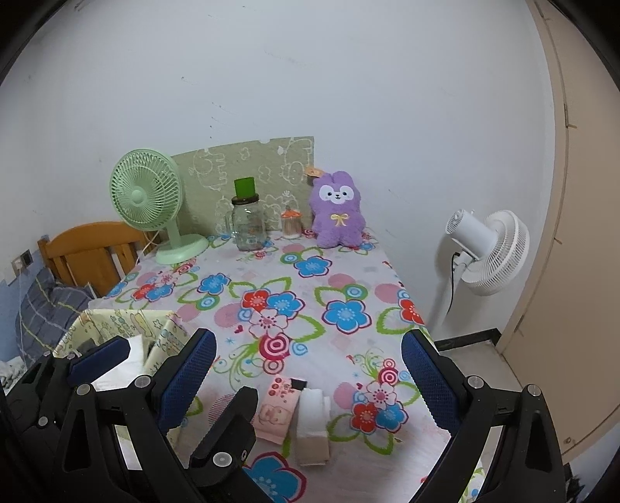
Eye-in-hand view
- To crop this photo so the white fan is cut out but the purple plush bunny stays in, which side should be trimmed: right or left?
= right
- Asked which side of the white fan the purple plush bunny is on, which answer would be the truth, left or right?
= left
